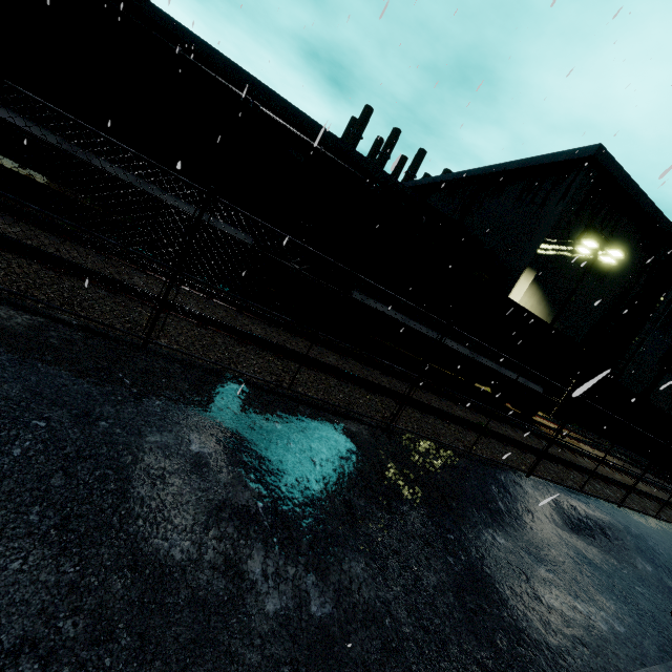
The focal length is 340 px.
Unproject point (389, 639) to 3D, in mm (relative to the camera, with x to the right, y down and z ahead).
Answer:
(429, 2458, 2717)

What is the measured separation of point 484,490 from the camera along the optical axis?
6309mm

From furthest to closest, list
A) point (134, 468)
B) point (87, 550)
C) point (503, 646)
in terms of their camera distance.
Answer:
point (503, 646), point (134, 468), point (87, 550)

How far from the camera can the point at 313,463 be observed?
4133mm

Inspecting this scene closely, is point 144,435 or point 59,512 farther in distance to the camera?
point 144,435

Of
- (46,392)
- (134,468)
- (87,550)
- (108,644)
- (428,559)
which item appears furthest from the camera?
(428,559)

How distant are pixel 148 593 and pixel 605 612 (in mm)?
5978

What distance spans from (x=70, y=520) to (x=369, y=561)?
258 cm

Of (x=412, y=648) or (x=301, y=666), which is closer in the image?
(x=301, y=666)

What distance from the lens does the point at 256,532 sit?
2.82m

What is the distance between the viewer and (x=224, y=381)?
4.72 meters

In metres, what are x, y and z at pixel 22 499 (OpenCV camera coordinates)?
(-2.03, 1.06, 2.17)

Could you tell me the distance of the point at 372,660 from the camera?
2.50m

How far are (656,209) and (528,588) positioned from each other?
94.3 feet

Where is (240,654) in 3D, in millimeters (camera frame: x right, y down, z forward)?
(-602, 2019, 2129)

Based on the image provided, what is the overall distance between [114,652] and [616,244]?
3151cm

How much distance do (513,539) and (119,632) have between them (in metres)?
5.54

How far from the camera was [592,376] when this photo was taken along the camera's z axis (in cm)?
2666

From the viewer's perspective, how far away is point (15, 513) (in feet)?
6.89

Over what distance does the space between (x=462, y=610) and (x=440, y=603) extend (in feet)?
0.90

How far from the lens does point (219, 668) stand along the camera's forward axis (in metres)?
2.01

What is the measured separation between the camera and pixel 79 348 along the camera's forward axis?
3.76 meters
